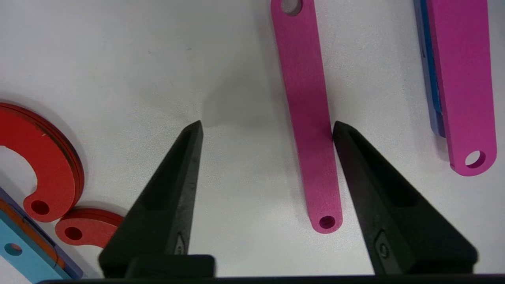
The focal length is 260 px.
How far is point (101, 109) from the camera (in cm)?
12.7
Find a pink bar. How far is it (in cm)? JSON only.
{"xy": [297, 36], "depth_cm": 10.9}
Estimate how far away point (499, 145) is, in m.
0.13
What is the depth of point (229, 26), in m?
0.11
